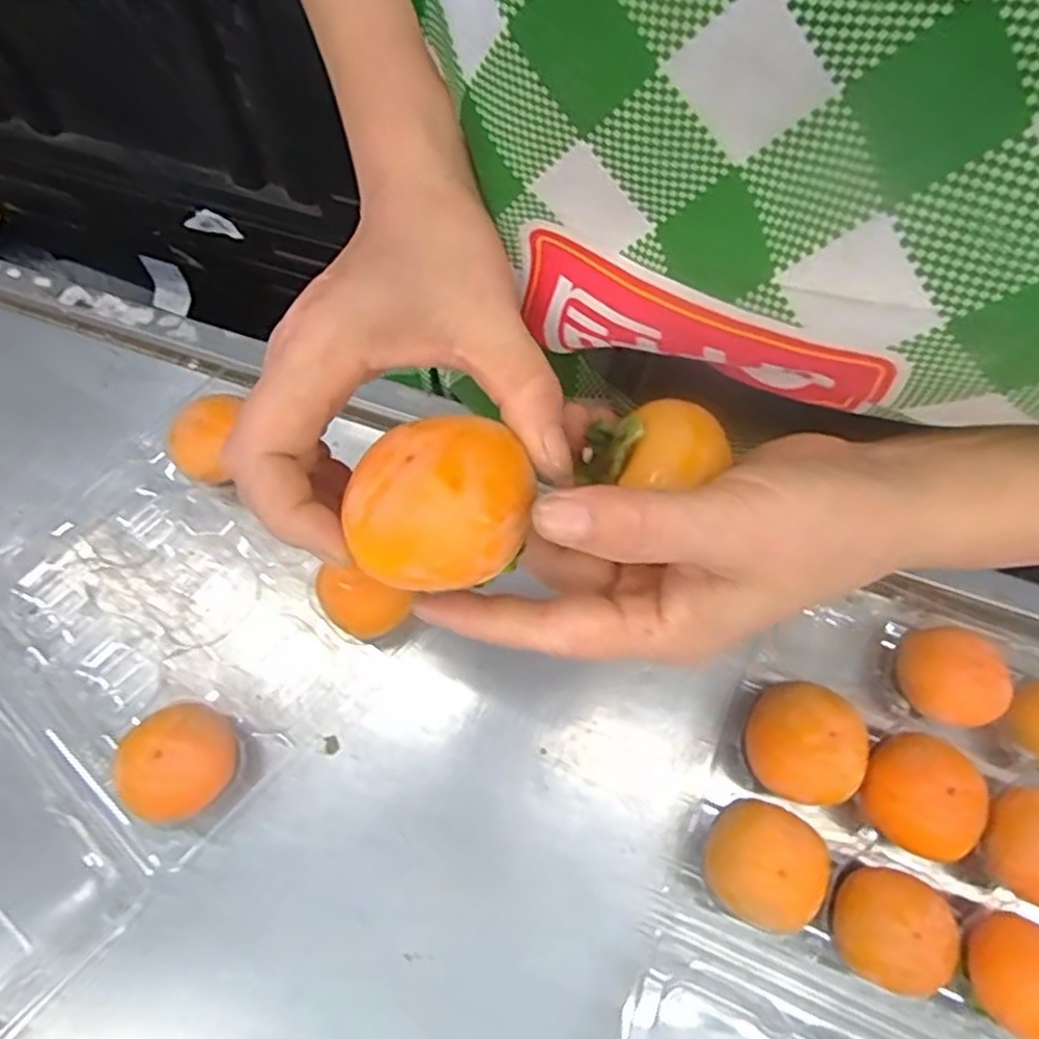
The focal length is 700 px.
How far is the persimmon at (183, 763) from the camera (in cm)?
36.5
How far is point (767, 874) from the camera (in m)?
0.33
